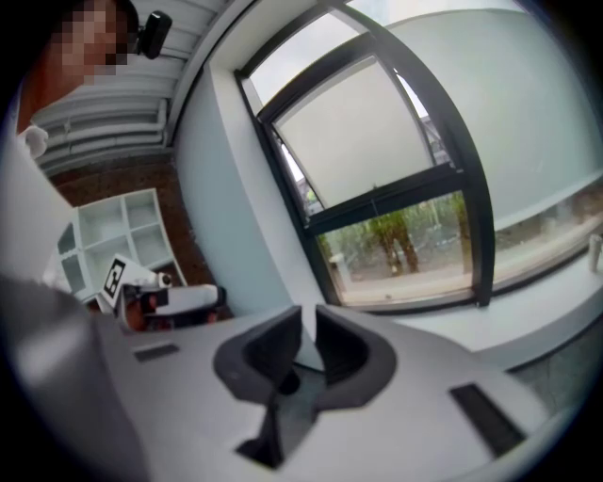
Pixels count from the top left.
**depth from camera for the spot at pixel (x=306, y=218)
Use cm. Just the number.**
84.8

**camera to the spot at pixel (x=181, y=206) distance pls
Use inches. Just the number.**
51.0

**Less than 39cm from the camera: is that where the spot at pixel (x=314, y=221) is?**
no

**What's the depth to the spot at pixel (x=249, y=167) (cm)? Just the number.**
70.1

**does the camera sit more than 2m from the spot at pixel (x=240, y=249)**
no

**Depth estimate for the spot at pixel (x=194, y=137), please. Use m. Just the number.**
0.841

